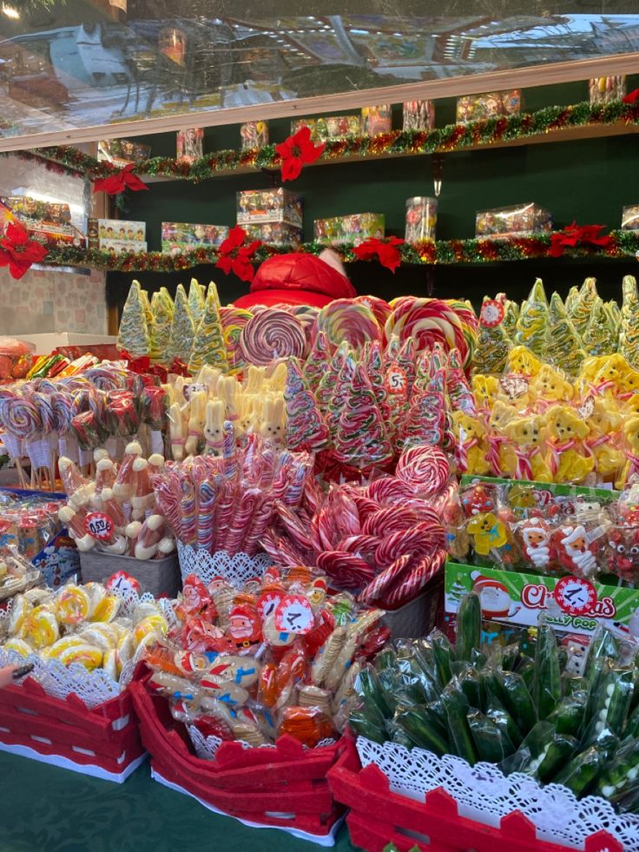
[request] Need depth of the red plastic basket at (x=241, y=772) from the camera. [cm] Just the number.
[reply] 129.4
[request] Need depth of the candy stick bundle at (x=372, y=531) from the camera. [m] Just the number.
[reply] 1.514
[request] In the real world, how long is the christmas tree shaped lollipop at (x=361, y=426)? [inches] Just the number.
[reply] 7.0
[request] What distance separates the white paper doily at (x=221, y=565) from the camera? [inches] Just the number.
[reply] 64.1
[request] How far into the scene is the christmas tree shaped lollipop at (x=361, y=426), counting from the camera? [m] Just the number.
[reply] 1.747
